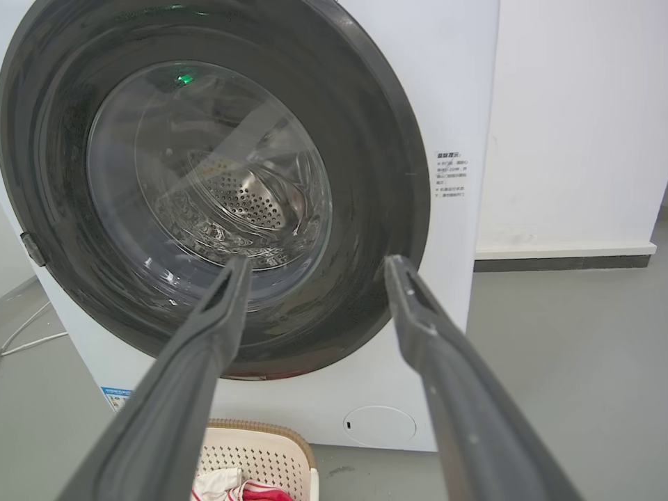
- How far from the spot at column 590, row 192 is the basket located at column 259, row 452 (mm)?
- 974 mm
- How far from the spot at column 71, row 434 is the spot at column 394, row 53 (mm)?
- 920 mm
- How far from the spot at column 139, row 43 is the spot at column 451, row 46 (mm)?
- 285 mm
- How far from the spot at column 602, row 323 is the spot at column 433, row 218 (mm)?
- 732 mm
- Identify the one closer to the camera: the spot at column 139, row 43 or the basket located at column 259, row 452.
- The spot at column 139, row 43
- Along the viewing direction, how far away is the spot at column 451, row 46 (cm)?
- 29.7 cm
